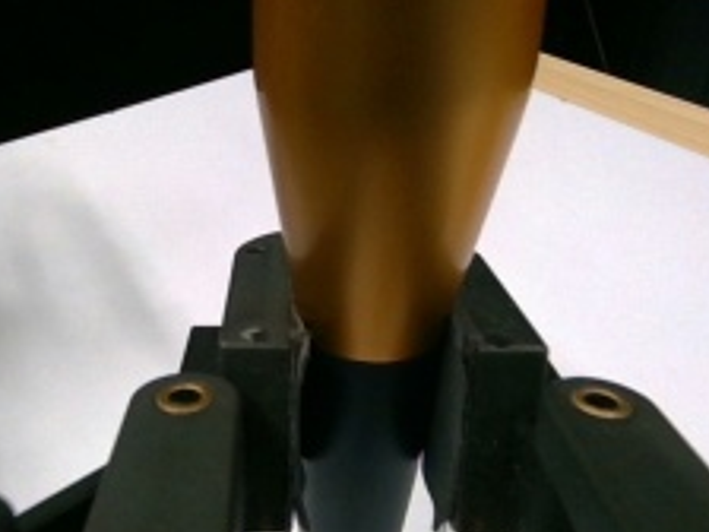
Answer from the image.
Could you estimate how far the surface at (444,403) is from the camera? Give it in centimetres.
8.2 centimetres
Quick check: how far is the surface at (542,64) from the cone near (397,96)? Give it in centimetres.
54.5 centimetres
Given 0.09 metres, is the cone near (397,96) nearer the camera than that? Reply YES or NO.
YES
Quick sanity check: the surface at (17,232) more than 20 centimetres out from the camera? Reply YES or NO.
YES
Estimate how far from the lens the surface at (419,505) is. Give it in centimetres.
23.1 centimetres
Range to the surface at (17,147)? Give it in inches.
17.7 inches
